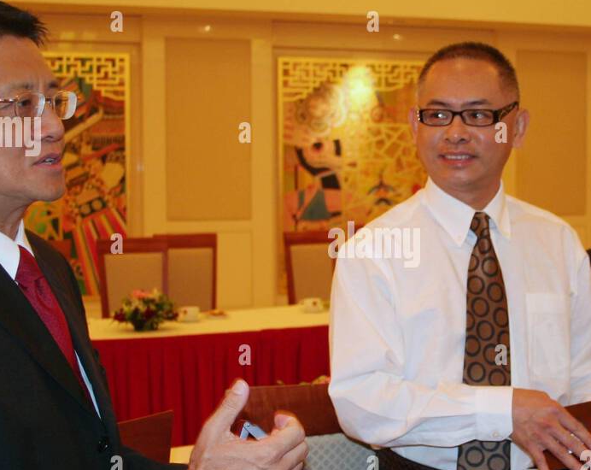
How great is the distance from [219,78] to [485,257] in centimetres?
702

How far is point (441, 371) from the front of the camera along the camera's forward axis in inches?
86.7

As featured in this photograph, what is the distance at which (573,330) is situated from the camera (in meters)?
2.38

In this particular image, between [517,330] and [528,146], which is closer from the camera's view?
[517,330]

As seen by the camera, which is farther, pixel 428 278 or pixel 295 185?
pixel 295 185

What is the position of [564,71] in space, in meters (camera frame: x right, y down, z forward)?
(2.80, -1.71, 9.79)

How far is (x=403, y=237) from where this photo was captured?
2.31 m

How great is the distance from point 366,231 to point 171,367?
2.67 metres

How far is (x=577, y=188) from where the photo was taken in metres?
9.91

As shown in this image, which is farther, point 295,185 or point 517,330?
point 295,185

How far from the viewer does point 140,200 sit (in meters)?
9.03

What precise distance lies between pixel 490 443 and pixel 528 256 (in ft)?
1.72

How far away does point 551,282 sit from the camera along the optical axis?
2.34 m

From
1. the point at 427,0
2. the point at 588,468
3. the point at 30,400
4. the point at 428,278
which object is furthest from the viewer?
the point at 427,0

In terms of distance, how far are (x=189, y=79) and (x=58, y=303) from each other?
7.42m

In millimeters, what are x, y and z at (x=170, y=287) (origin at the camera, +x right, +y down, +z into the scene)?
(-826, 352, 6378)

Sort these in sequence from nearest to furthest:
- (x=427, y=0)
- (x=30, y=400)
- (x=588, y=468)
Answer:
(x=30, y=400) < (x=588, y=468) < (x=427, y=0)

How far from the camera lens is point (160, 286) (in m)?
6.17

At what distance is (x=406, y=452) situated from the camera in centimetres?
215

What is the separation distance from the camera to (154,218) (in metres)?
8.97

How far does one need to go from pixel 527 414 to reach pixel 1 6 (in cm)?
128

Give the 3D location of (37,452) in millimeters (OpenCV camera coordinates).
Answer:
(-385, 326, 1439)

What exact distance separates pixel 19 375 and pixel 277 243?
785 centimetres
